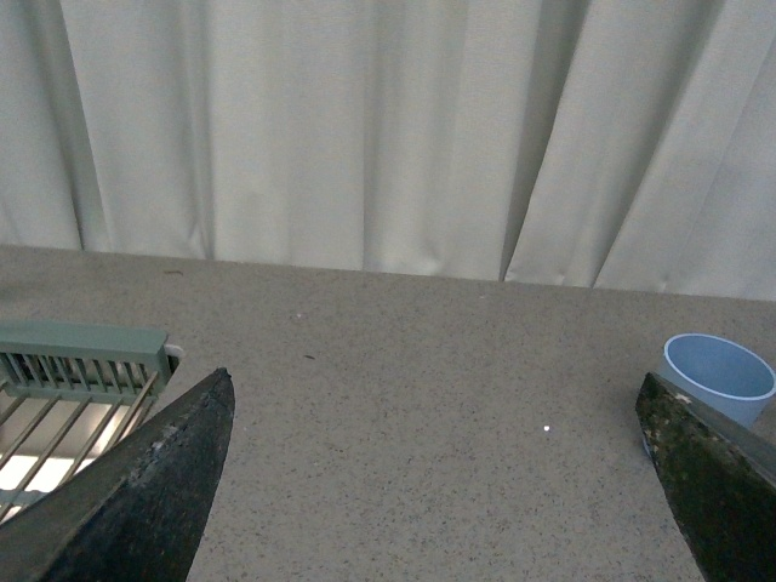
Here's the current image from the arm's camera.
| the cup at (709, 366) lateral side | Right. |
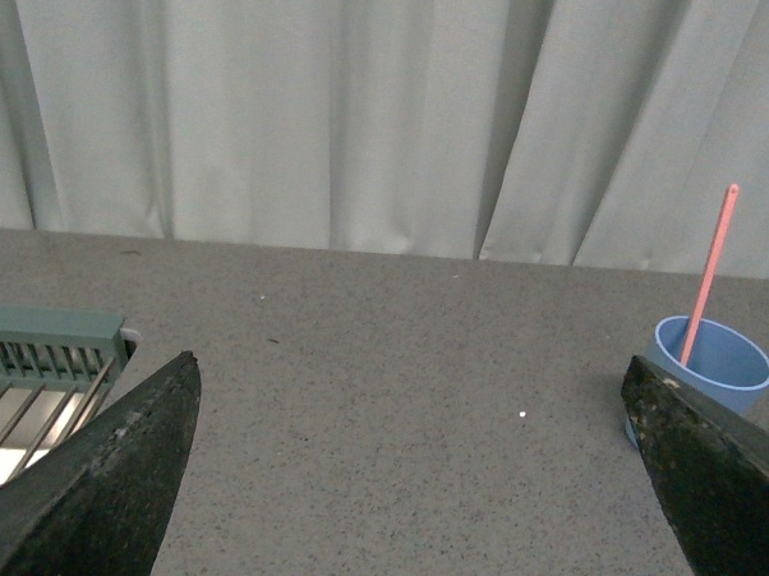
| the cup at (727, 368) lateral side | Right. |
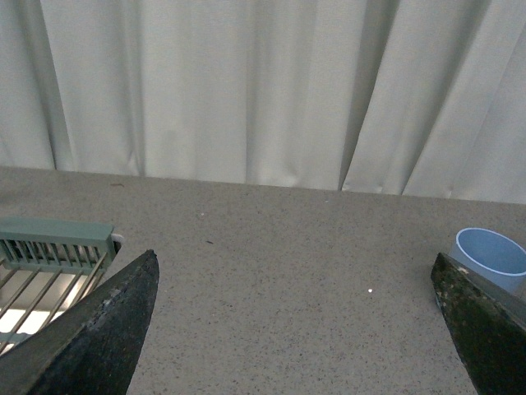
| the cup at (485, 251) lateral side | Right. |
